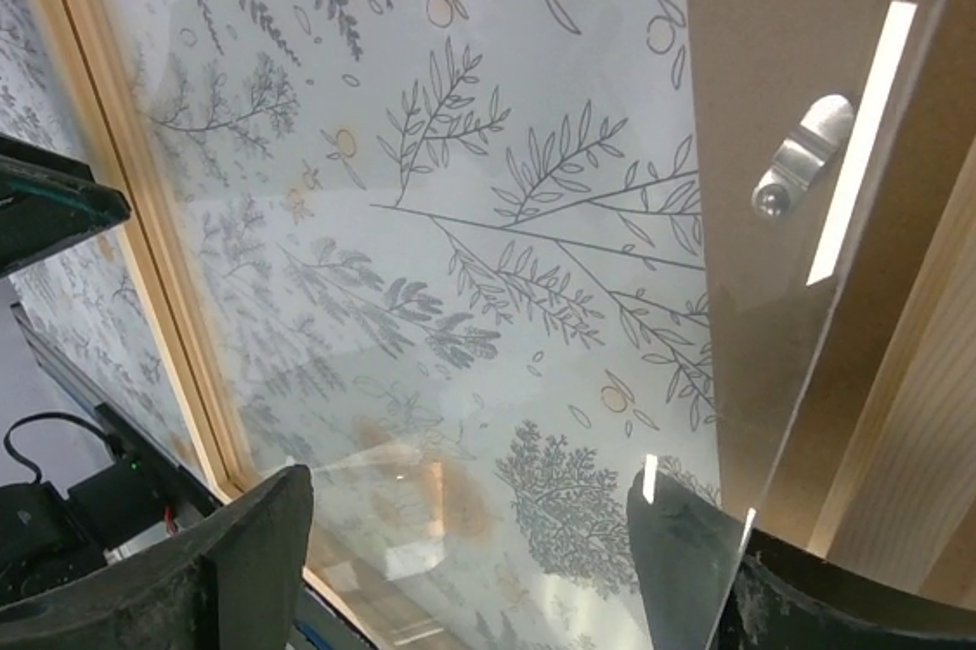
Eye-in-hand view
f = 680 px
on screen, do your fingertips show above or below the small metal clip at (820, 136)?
below

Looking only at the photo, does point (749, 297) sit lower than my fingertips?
no

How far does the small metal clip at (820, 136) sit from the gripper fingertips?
3.7 inches

